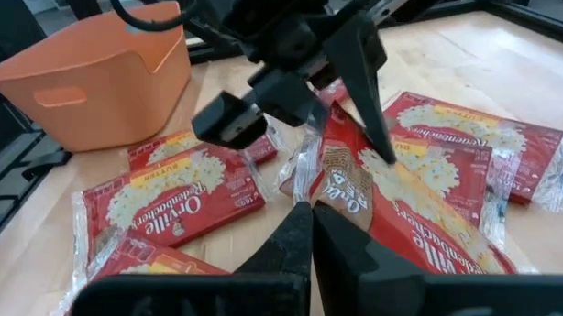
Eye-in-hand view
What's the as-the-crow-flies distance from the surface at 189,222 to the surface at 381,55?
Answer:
I get 0.200 meters.
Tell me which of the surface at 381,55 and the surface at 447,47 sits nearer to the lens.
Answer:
The surface at 381,55, by the look of it.
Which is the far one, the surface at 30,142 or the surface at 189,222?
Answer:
That's the surface at 30,142.
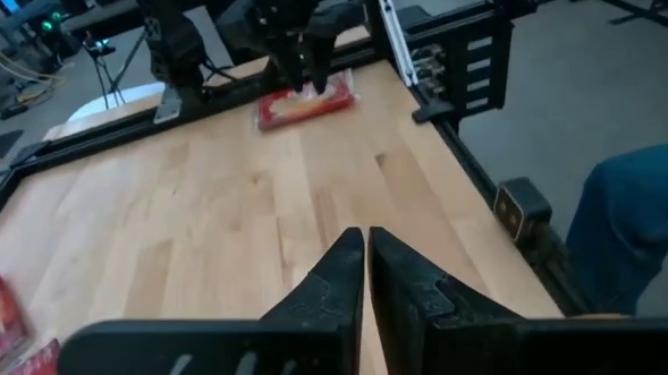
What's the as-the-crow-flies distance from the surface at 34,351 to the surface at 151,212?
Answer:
I get 0.201 meters.
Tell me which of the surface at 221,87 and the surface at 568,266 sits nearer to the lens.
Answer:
The surface at 568,266, by the look of it.
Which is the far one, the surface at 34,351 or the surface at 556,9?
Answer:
That's the surface at 556,9.
